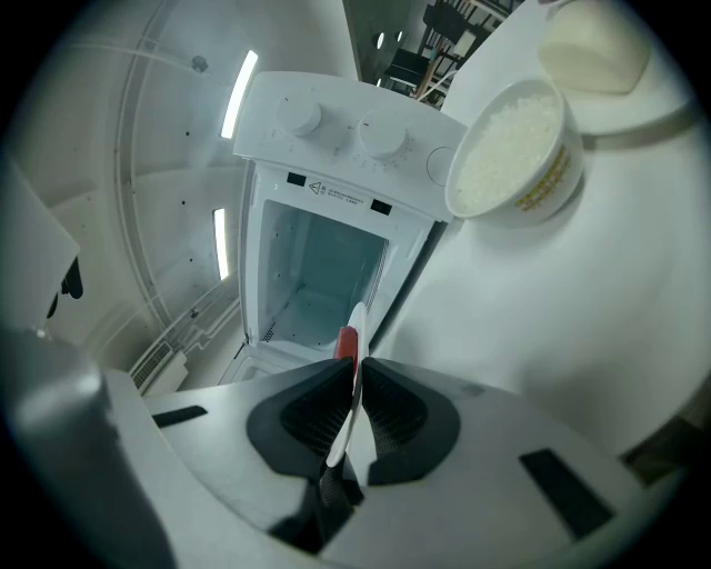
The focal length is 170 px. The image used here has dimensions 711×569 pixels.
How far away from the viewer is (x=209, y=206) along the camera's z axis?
2352mm

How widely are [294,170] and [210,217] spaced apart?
3.77 meters

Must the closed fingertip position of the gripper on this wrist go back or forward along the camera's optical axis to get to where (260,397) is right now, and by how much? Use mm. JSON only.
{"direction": "back", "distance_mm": 52}

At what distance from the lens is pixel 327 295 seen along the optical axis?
0.53 meters

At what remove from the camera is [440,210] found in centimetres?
14.4

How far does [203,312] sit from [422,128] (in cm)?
401.0

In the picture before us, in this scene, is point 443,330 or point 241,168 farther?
point 241,168

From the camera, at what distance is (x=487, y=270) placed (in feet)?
0.36

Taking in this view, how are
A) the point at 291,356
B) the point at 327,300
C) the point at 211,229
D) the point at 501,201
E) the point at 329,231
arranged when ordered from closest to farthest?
the point at 501,201
the point at 291,356
the point at 329,231
the point at 327,300
the point at 211,229

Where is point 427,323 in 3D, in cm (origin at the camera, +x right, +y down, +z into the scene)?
(7.4, 4.9, 16.9)

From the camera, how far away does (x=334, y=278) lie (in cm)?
50.2

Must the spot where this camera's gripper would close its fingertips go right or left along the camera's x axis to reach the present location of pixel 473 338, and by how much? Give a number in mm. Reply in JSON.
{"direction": "right", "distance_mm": 89}

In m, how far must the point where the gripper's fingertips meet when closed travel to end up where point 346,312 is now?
0.38

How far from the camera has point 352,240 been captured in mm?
443

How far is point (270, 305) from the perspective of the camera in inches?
13.01

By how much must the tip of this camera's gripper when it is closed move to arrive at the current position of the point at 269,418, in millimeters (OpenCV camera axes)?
(-24, -4, -62)

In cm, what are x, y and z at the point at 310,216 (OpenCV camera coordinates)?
(-12.0, -15.7, 39.7)

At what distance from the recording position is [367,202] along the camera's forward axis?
17.5 cm

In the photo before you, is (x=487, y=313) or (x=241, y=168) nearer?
(x=487, y=313)

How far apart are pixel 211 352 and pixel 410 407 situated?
12.381ft

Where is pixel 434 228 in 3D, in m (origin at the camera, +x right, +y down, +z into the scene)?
(0.102, -0.067, 0.208)

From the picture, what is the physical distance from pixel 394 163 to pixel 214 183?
3782 mm

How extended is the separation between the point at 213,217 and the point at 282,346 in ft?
8.74

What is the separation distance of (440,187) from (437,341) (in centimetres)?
14.3

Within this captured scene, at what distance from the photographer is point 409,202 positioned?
0.14 metres

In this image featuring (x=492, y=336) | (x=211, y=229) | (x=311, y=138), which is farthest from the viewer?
(x=211, y=229)

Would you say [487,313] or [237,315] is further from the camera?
[237,315]
